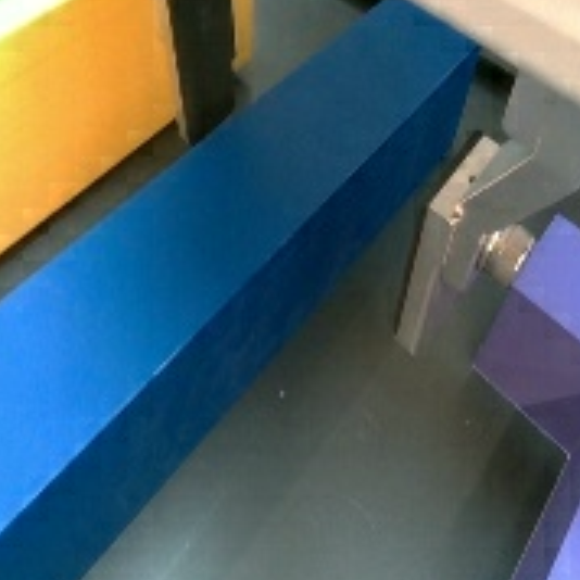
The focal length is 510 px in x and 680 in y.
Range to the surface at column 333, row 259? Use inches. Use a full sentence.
From where the picture was taken, the surface at column 333, row 259 is about 6.3 in away.
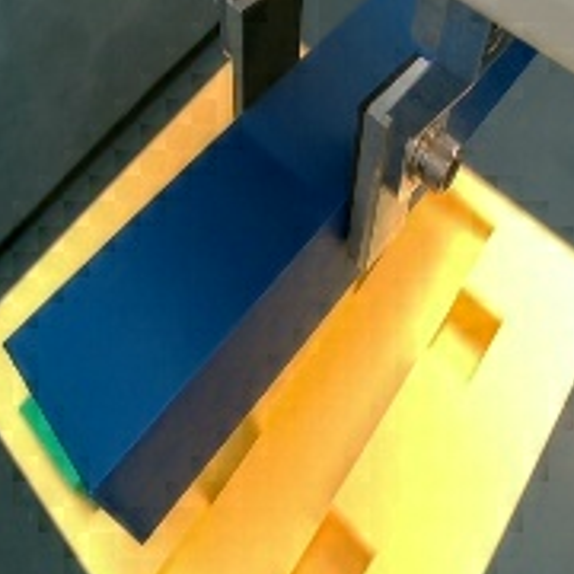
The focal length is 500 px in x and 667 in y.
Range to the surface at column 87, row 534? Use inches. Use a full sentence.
From where the picture was taken, the surface at column 87, row 534 is about 8.2 in away.
